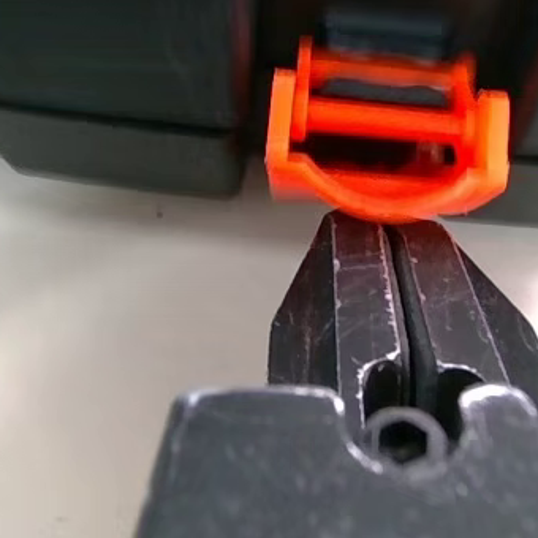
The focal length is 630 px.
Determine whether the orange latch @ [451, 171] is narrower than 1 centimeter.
No

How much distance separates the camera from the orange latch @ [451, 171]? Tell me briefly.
The depth of the orange latch @ [451, 171] is 2.9 inches.

